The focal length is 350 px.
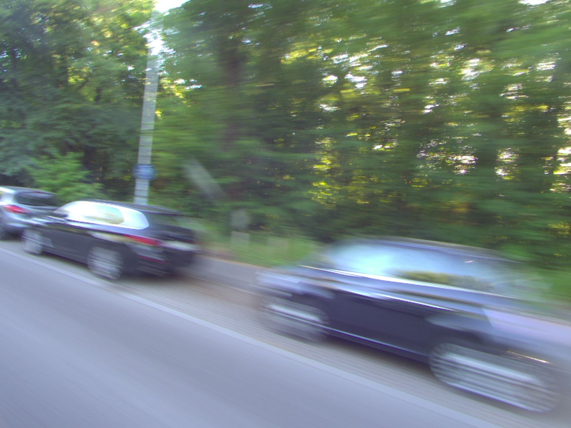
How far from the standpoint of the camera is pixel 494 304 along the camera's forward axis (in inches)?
142

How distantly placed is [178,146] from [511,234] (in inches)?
513

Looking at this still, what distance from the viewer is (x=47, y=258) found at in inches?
324

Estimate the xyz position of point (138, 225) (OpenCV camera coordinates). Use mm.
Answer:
(-2786, 212, 6625)

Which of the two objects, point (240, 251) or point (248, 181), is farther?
point (248, 181)

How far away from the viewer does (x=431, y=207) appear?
1460cm

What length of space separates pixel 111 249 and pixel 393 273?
202 inches

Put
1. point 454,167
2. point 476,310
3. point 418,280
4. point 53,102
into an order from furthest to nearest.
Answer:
point 53,102, point 454,167, point 418,280, point 476,310

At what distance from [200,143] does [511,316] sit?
954 centimetres

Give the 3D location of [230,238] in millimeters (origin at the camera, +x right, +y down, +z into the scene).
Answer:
(-2068, 874, 13108)

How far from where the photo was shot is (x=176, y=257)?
268 inches

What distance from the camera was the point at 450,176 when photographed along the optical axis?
1392 cm

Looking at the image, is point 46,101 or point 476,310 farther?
point 46,101

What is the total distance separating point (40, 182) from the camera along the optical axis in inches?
689

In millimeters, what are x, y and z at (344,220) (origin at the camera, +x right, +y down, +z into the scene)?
(2995, 330, 18034)

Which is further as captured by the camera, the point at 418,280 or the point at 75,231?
the point at 75,231

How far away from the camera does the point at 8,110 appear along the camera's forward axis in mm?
18904

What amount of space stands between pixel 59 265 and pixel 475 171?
14.0 metres

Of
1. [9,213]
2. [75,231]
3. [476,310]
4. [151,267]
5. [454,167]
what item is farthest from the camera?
[454,167]

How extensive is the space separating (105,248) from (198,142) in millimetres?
5318

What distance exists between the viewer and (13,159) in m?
19.5

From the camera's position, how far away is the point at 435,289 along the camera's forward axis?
3.89 meters

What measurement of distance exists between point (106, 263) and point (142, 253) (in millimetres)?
1001
